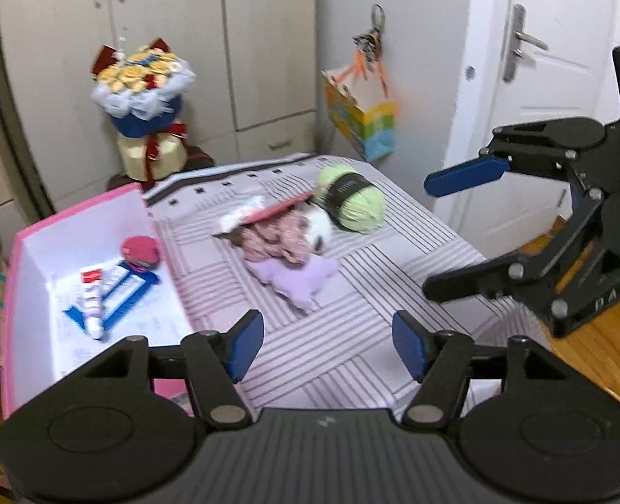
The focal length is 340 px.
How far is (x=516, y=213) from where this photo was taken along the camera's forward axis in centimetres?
113.4

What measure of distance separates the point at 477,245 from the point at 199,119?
1086mm

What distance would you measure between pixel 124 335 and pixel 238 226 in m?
0.219

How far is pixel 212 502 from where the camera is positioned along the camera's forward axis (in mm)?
37

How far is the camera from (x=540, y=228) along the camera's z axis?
134.9cm

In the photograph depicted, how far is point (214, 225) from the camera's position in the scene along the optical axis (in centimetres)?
51.4

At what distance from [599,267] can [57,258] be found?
569 mm

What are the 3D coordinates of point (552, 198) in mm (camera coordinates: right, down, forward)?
(1090, -230, 1217)

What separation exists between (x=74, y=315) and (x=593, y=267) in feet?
1.605

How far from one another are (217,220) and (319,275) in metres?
0.214

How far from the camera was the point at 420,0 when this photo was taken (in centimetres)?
63.2

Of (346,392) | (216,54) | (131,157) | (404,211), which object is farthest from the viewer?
(216,54)

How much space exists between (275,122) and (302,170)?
653mm

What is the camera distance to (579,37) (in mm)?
669

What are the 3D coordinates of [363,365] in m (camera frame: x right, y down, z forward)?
(0.056, 0.123, 0.345)

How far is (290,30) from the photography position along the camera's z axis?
38.98 inches

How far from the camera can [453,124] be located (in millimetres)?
734

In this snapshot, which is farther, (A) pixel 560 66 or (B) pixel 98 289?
(A) pixel 560 66

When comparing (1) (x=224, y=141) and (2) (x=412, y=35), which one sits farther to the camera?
(1) (x=224, y=141)

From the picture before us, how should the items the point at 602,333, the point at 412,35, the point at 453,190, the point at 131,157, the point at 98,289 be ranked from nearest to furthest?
the point at 453,190
the point at 98,289
the point at 412,35
the point at 131,157
the point at 602,333

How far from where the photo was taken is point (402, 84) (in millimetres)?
820

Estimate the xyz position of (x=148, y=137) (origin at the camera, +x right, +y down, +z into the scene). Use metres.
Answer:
(-0.426, -0.293, 0.771)
